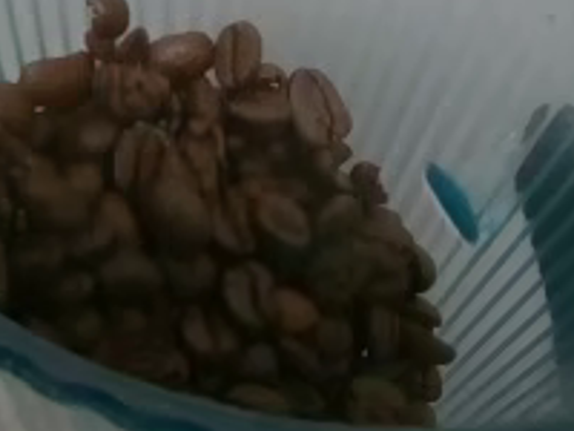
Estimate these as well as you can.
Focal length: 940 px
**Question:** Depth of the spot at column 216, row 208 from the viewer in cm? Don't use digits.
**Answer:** twelve centimetres

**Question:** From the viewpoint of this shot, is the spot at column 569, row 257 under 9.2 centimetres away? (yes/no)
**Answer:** no

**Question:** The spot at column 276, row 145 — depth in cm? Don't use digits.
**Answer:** thirteen centimetres

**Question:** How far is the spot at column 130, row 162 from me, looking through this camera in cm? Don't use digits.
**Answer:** twelve centimetres

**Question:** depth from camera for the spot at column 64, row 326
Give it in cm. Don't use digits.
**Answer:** eleven centimetres

